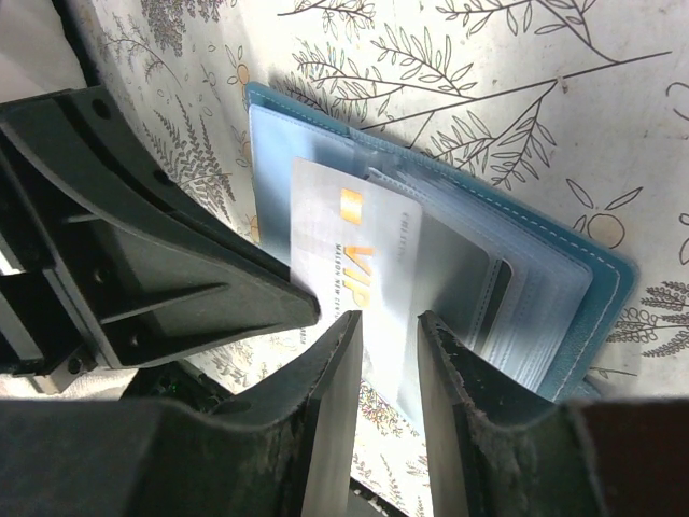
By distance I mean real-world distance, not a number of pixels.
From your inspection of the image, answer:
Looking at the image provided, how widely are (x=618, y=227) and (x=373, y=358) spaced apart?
10.3cm

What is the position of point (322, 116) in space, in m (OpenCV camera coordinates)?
(-0.007, -0.050, 0.166)

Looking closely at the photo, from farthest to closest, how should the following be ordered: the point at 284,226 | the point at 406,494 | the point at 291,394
the point at 406,494
the point at 284,226
the point at 291,394

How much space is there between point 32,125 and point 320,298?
4.34 inches

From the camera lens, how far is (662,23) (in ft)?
0.285

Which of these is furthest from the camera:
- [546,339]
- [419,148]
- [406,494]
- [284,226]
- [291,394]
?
[406,494]

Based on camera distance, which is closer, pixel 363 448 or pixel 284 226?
pixel 284 226

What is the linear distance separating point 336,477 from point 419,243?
0.236 feet

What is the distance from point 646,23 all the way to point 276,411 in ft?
0.338

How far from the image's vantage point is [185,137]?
0.943ft

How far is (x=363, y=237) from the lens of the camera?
0.157m

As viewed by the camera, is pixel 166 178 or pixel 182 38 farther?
pixel 182 38

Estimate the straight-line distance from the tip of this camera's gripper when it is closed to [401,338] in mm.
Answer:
17

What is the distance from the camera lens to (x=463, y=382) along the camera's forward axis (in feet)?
0.279

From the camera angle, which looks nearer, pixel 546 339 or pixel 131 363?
pixel 546 339

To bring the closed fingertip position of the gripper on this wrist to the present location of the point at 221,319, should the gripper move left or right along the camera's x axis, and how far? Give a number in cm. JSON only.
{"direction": "left", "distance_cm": 6.3}

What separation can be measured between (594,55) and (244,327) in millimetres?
153

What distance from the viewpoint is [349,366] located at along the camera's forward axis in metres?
0.115

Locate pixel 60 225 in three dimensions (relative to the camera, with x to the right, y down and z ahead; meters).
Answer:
(-0.097, -0.011, 0.169)

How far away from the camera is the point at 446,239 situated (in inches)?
5.17

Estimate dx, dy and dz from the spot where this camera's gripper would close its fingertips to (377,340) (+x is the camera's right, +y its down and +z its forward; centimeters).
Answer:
(-0.2, 1.1, 2.5)

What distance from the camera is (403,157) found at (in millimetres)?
145

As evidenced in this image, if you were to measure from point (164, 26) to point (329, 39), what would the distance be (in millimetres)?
139

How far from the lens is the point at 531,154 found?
0.119m

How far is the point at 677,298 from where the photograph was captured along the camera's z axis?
102mm

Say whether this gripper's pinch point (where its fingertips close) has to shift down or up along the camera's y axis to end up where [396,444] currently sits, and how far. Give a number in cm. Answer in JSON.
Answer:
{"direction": "down", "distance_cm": 7.1}

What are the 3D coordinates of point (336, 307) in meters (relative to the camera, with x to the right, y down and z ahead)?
(-0.003, 0.019, 0.181)
